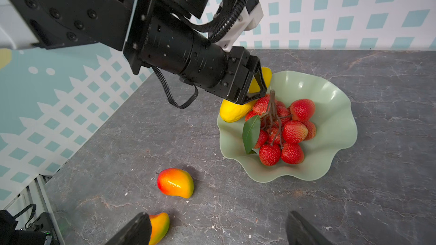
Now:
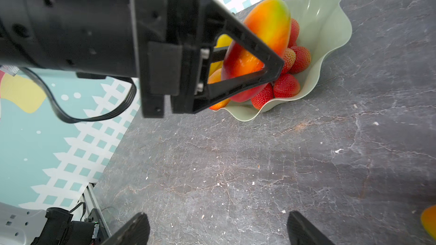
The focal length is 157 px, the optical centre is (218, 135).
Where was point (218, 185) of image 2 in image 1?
[213, 227]
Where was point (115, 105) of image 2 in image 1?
[95, 93]
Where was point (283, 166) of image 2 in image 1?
[279, 227]
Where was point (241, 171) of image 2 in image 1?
[238, 219]
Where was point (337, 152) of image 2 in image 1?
[327, 228]
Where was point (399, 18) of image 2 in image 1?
[383, 127]
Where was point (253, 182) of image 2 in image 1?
[249, 236]
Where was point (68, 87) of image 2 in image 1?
[42, 60]
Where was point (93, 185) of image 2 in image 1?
[45, 178]
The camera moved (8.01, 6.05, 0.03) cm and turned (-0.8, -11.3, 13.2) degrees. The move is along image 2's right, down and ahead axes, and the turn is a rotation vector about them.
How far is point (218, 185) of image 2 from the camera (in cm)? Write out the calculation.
Match in image 1: (213, 227)
Lens distortion: small, but non-square pixels can throw off triangulation
Depth ~ 27.5 cm
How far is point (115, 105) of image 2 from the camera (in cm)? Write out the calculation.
Match in image 1: (95, 93)
Lens distortion: small
With the camera's turn undone = (95, 93) rotated by (0.8, 11.3, -13.2) degrees = (133, 118)
Parallax in x = 133 - 115 = 18 px
Pixels from centre = 133 - 218 = -85 px
Depth = (focal length * move right - pixels from centre * move ahead) / parallax = (157 * 8.01 - (-85) * 0.03) / 18 = (1257.57 - (-2.55)) / 18 = 1260.12 / 18 = 70.0 cm
